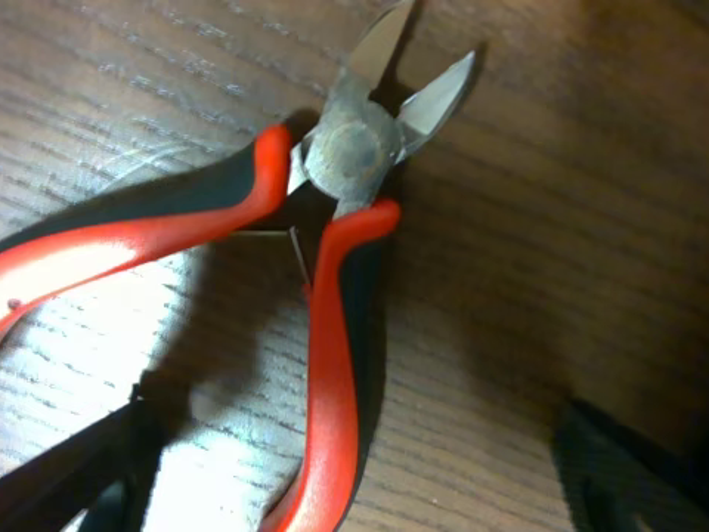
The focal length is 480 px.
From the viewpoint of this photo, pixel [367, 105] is 7.2 cm away.
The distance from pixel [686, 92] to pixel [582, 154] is 1.9 cm.
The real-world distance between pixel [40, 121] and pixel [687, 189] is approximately 11.2 cm.
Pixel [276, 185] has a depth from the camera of 7.2 cm.
